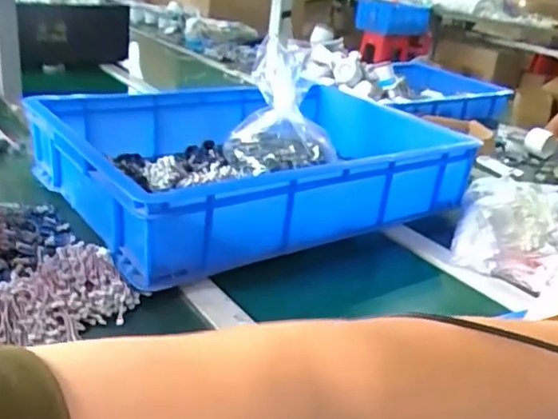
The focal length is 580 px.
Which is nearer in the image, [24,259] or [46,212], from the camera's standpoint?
[24,259]

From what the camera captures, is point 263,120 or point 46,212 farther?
point 263,120

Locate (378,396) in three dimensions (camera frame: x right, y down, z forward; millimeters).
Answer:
(45, 84, 261)

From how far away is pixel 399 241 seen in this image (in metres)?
0.882

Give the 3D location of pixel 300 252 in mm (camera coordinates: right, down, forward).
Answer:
(30, 59, 797)

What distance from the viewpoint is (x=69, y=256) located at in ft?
2.256

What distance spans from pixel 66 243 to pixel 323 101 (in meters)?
0.612

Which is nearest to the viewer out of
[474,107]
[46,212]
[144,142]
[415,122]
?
[46,212]

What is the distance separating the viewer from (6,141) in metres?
1.008

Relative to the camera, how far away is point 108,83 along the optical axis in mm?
1693

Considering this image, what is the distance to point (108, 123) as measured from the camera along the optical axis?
1.001 m

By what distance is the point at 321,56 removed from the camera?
1.705 m

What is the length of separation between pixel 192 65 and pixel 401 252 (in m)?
1.469

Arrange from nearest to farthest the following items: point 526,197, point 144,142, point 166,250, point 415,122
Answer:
1. point 166,250
2. point 526,197
3. point 144,142
4. point 415,122

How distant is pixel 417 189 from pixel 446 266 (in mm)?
129

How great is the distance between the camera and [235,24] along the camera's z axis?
2.360 metres

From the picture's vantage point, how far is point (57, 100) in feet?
2.952

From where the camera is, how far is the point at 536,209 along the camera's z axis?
88.6 cm

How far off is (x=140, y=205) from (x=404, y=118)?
704 mm

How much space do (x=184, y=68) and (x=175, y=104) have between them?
1.200m

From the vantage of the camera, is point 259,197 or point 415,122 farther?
point 415,122

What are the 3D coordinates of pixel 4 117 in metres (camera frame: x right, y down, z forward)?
(-0.560, -0.188, 1.184)

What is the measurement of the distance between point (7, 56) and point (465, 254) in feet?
3.308
